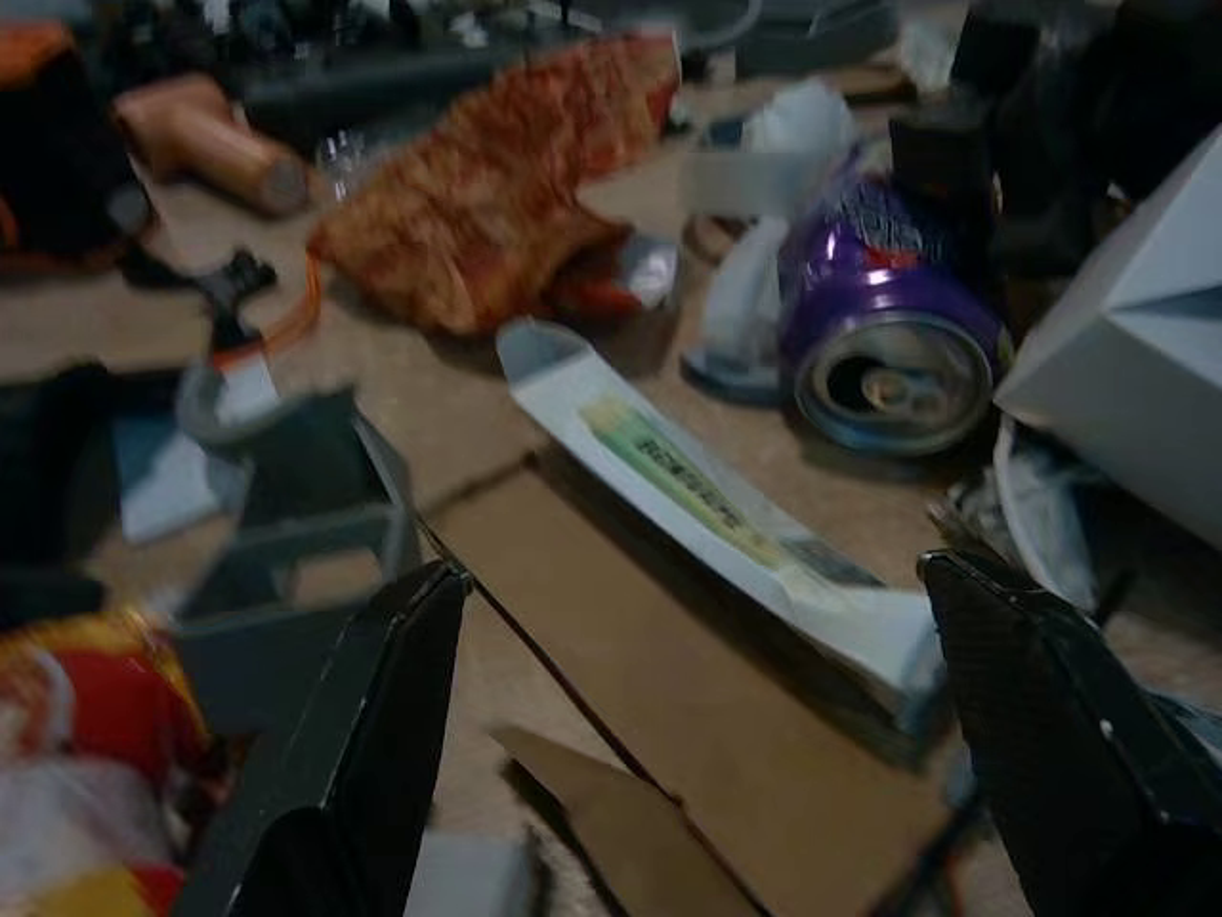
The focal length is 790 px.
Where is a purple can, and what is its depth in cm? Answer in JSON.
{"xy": [892, 352], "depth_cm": 21.5}
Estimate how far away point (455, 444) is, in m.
0.25
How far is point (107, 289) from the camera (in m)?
0.35
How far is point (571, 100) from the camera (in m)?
0.28
